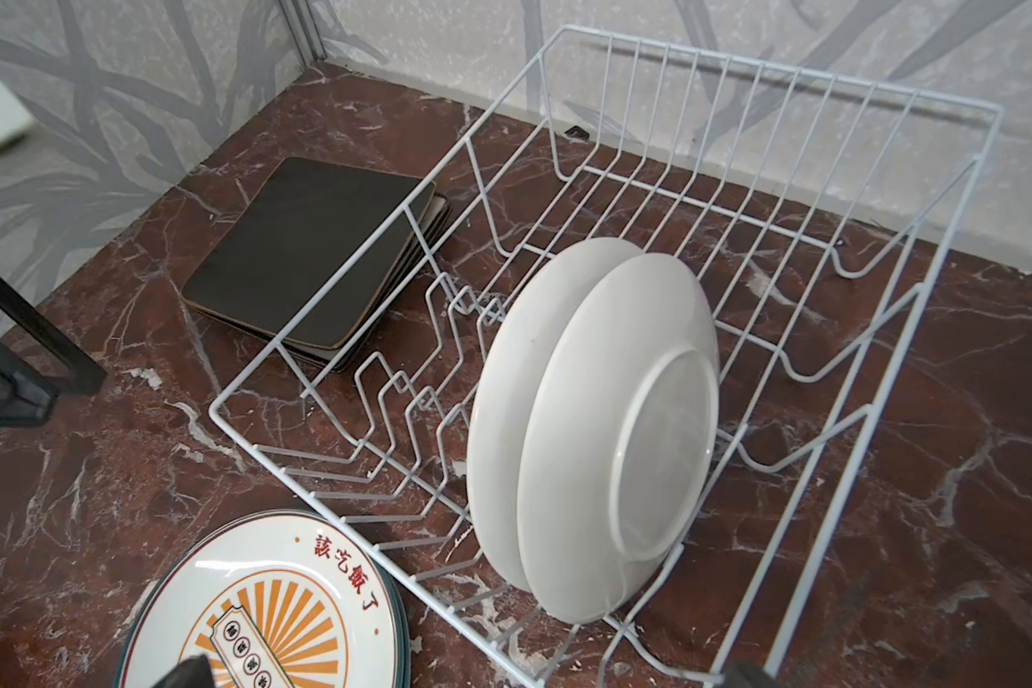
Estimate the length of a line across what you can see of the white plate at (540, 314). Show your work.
Real size ≈ 15.5 cm
Edges: (482, 549), (585, 241)
Size in pixels = √((585 − 482)² + (549 − 241)²) = 325 px
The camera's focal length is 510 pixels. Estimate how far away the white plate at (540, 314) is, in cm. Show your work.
Distance = focal length × real size / size in pixels = 510 × 15.5 / 325 = 24.3 cm
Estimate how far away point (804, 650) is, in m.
0.313
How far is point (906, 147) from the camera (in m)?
0.430
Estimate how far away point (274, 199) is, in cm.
54.6
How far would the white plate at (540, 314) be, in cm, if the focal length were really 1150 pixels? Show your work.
Distance = focal length × real size / size in pixels = 1150 × 15.5 / 325 = 54.8 cm
